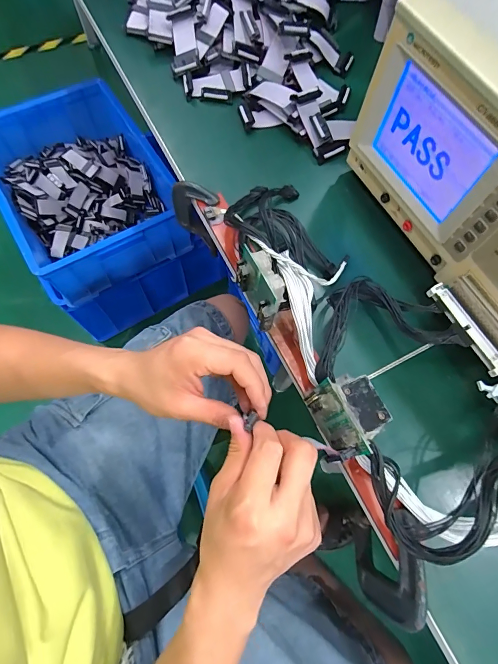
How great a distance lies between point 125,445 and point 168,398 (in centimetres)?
21.3

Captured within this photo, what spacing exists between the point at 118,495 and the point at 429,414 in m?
0.362

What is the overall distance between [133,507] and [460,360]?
0.412 metres

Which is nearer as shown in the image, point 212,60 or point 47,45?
point 212,60

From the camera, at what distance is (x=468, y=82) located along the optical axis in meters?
0.267

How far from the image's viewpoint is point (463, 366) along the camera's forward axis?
0.377 metres

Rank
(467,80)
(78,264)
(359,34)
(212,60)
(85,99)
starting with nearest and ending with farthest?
(467,80)
(212,60)
(359,34)
(78,264)
(85,99)

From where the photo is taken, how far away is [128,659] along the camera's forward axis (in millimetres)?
364

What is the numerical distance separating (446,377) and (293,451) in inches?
8.33

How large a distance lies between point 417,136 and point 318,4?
382 millimetres

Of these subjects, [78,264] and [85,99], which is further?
[85,99]

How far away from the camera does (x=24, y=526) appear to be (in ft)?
0.998

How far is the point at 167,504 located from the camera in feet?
1.587

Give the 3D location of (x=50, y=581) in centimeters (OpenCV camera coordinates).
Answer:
(-16.1, 20.3, 29.8)

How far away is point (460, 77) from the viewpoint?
0.884ft

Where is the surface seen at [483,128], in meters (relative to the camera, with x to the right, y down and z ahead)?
(0.183, -0.159, 0.279)

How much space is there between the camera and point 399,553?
0.306 m

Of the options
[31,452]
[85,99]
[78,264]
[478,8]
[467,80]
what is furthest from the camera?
[85,99]

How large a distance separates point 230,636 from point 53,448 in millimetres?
301

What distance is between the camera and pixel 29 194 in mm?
864

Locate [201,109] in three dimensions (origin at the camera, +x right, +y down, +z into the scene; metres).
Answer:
(-0.067, -0.312, 0.502)

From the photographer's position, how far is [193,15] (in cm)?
48.8

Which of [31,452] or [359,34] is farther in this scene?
[359,34]
